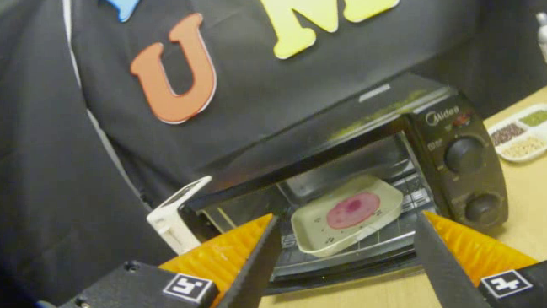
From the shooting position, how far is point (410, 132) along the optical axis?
0.199 meters

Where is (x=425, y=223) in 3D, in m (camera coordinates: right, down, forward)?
(0.077, 0.045, 0.124)

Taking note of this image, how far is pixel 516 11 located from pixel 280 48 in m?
0.663

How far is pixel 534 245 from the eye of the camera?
16.9cm

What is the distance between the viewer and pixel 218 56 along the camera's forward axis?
70.0 centimetres

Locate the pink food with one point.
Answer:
(353,209)

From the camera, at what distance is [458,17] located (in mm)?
459

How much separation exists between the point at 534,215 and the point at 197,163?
0.833 metres

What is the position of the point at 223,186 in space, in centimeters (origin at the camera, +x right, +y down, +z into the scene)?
(-5.7, 4.2, 29.8)

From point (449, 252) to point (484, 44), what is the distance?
673mm

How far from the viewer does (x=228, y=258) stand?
0.113 metres

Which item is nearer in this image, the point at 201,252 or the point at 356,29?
the point at 201,252

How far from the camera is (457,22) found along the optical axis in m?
0.466

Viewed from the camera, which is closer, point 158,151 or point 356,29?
point 356,29

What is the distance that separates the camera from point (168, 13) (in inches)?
27.60

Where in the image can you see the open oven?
(391, 175)

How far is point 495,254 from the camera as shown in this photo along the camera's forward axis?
79 millimetres

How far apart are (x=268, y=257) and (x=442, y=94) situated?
189 millimetres

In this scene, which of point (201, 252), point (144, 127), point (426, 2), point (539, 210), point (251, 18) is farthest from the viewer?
point (144, 127)
